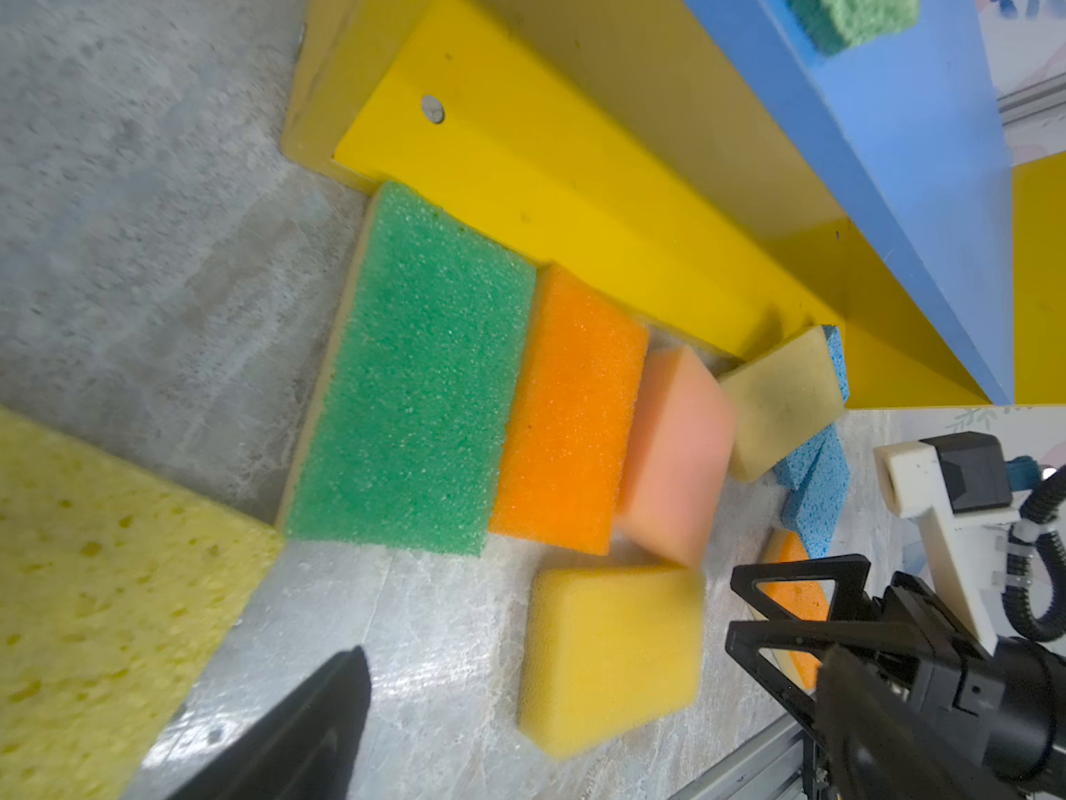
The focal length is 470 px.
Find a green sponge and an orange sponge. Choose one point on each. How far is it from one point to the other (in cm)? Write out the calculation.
Green sponge: pixel (396, 470), depth ~ 16.1 cm
Orange sponge: pixel (571, 409), depth ~ 21.8 cm
Gap across the image ~ 6.1 cm
Depth gap = 21.8 - 16.1 = 5.7 cm
Straight-line distance = sqrt(gap across the image**2 + depth gap**2) = sqrt(6.1**2 + 5.7**2) = 8.3 cm
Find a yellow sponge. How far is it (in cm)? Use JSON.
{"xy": [613, 646], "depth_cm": 22.7}
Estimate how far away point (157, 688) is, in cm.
12.2
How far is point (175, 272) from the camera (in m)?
0.138
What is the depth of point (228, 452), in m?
0.145
